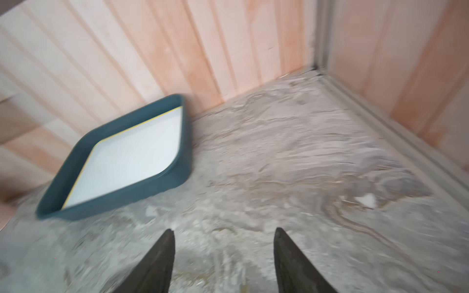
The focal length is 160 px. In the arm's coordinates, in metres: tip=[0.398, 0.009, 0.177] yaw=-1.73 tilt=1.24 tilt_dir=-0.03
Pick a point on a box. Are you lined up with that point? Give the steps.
Box: pixel (119, 195)
Going straight down, the gripper lands at: (272, 277)
Gap right in the image ≈ -0.257 m
Gap up in the image ≈ 0.117 m
Image right, in the arm's axes = (cos(yaw), sin(yaw)) = (cos(-1.73), sin(-1.73)) = (-0.159, -0.987)
Image up, in the arm's axes = (-sin(yaw), cos(yaw)) = (0.987, -0.159)
Move = gap right × image right + gap up × image up = -0.257 × (-0.159, -0.987) + 0.117 × (0.987, -0.159) = (0.156, 0.235) m
Target = tip + move = (0.398, 0.009) + (0.156, 0.235) = (0.554, 0.244) m
Distance to move = √(0.156² + 0.235²) = 0.282 m
Lined up (within 0.02 m)? 0.282 ≥ 0.02, so no
